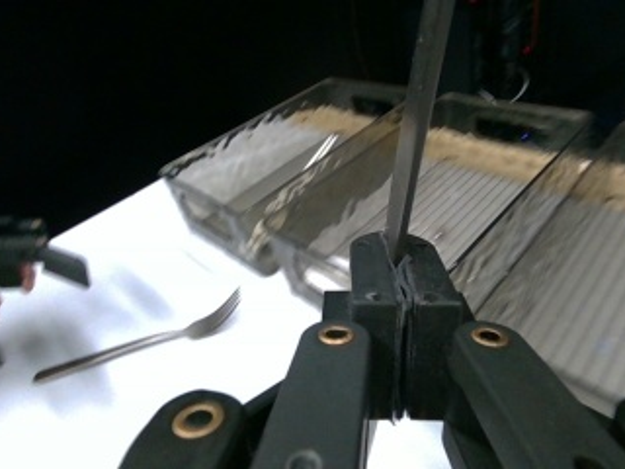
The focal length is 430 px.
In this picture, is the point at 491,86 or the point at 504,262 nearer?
the point at 504,262

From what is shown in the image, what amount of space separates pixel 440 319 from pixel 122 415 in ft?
1.060

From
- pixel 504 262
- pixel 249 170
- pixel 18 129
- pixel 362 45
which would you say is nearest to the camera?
pixel 504 262

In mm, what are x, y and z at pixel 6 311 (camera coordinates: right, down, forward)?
(-317, 80, 465)

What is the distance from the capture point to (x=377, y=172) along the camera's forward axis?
0.417 metres

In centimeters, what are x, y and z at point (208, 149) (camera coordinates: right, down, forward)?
(-11.7, -9.6, 49.0)

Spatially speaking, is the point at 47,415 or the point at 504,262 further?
the point at 47,415

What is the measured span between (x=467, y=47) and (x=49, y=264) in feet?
4.564

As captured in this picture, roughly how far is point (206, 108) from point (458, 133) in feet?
2.202

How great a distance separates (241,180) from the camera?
0.530 m

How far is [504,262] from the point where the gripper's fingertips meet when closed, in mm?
239

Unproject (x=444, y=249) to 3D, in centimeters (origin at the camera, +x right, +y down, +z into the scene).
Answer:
(11.9, 1.3, 37.4)

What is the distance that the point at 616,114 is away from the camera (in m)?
1.332

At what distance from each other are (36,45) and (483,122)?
69.7 centimetres

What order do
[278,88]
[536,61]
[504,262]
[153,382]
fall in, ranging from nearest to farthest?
[504,262]
[153,382]
[278,88]
[536,61]

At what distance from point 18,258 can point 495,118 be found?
1.430ft

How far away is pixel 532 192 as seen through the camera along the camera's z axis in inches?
11.82

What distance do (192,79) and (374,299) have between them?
3.132ft

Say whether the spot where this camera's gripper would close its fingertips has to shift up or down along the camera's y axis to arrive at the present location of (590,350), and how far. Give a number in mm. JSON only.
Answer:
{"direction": "down", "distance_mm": 71}

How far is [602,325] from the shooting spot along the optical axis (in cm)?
27.8

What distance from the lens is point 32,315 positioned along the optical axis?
44.9cm

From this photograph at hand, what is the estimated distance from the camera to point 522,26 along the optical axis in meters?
1.606

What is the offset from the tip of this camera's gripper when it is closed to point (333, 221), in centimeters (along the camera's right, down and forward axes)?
(0.3, -1.9, 29.4)

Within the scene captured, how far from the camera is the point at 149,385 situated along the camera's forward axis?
34.1 cm

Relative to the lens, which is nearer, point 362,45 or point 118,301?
point 118,301

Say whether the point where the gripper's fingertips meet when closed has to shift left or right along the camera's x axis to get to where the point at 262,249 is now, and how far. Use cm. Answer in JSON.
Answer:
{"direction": "left", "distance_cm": 6.1}

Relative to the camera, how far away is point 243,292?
39.7 centimetres
